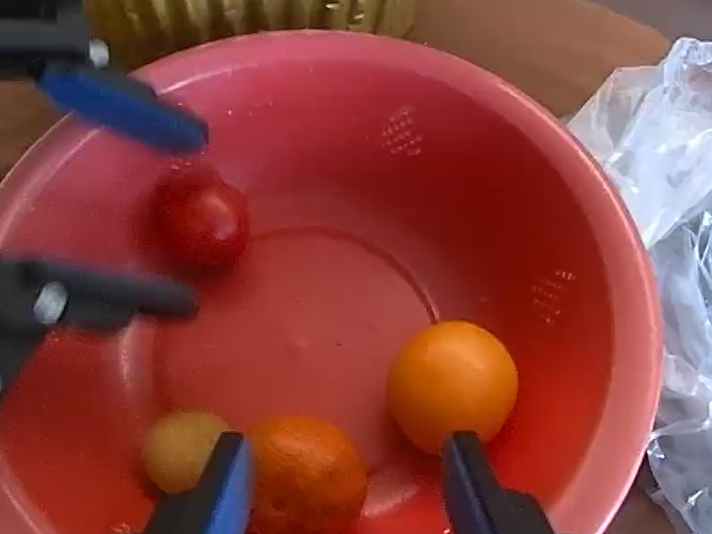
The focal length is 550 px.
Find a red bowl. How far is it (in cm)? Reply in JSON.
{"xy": [411, 193], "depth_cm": 19.6}
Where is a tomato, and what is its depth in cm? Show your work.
Pixel: (201, 214)
Endpoints: (201, 170), (201, 267)
Span in pixels = 267 - 170 = 97 px
Actual span ≈ 3.4 cm
Depth = focal length * actual span / span in pixels = 550 * 3.4 / 97 = 19.3 cm
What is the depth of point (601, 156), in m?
0.156
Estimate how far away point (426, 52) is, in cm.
17.3
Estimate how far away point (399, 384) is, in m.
0.151
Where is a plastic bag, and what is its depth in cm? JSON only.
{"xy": [681, 120], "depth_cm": 15.6}
